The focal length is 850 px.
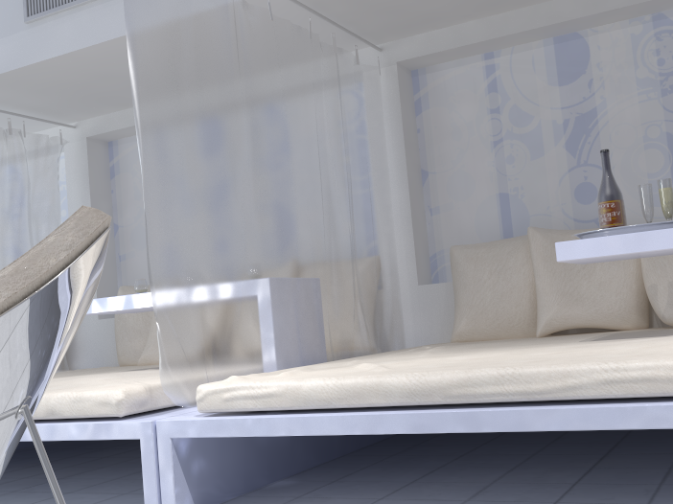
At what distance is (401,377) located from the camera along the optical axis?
7.42 feet

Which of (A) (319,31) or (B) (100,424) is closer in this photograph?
(B) (100,424)

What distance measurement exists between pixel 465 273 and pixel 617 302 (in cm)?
74

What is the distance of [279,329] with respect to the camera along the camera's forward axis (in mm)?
3284

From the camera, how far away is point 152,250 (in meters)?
2.72

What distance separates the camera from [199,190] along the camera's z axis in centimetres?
295

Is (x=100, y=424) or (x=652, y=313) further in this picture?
(x=652, y=313)

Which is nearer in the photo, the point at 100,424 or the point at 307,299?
the point at 100,424

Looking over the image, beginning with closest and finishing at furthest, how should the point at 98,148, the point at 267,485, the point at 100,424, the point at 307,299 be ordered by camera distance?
the point at 100,424 < the point at 267,485 < the point at 307,299 < the point at 98,148

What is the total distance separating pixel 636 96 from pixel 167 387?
107 inches

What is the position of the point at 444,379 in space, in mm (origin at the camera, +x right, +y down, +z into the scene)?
(278, 330, 2194)

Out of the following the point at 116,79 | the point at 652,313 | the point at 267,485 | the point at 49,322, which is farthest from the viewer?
the point at 116,79

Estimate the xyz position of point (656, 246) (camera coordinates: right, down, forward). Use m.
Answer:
(1.01, -0.02, 2.70)

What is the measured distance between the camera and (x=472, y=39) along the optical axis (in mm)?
4293

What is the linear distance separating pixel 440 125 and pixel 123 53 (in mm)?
1692

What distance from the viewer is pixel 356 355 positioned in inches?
153

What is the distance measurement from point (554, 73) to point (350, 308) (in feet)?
5.30

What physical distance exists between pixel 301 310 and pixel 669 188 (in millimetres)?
1478

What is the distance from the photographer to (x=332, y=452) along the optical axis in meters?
3.44

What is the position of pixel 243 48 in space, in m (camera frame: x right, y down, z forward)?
(-0.36, -0.79, 3.31)

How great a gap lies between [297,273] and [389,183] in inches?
45.0

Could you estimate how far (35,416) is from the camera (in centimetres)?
285

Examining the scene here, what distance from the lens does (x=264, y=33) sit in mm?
3451
